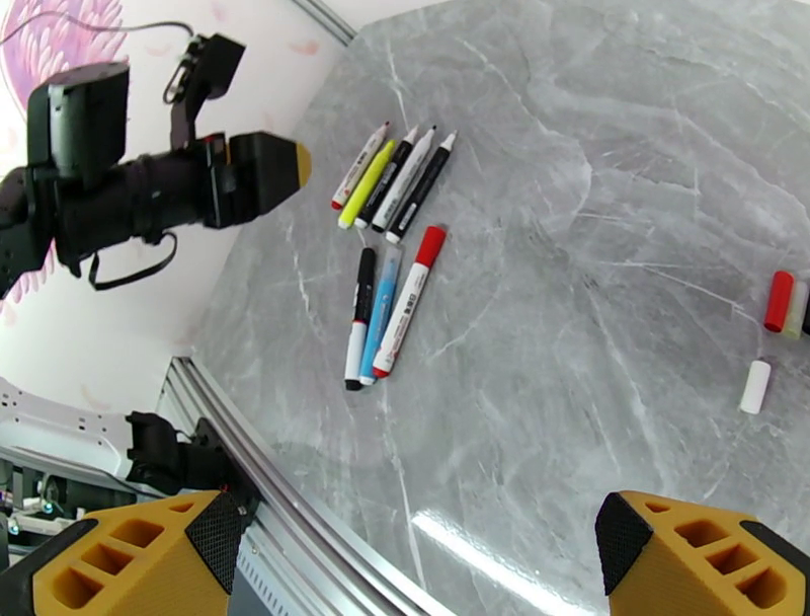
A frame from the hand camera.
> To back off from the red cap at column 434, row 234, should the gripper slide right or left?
left
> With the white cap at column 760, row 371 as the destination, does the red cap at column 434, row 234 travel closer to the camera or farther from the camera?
closer
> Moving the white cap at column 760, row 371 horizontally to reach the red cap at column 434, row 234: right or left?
left
